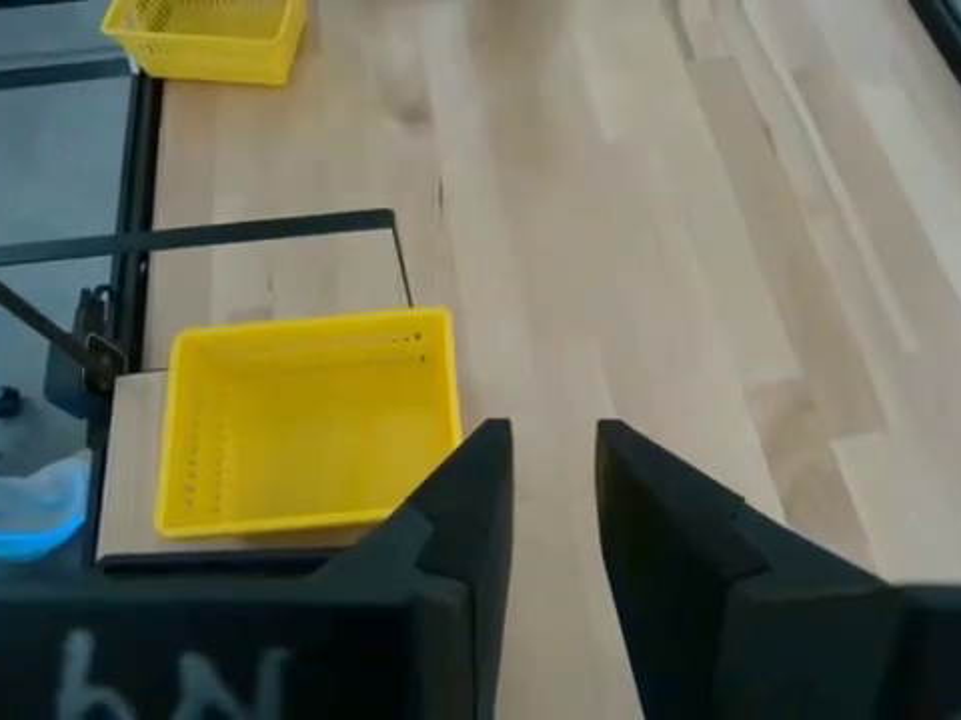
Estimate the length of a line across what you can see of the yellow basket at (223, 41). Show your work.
True span ≈ 14.4 cm
Opposite edges: (121, 43), (297, 43)
Apparent span = 297 - 121 = 176 px
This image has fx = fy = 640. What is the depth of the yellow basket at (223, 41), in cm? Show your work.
Distance from the camera = focal length · true span / apparent span = 640 · 14.4 / 176 = 52.4 cm
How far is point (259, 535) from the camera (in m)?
0.306
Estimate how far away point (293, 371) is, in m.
0.381
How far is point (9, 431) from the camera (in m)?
1.162
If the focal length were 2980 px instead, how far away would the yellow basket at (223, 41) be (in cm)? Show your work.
Distance from the camera = focal length · true span / apparent span = 2980 · 14.4 / 176 = 243.8 cm
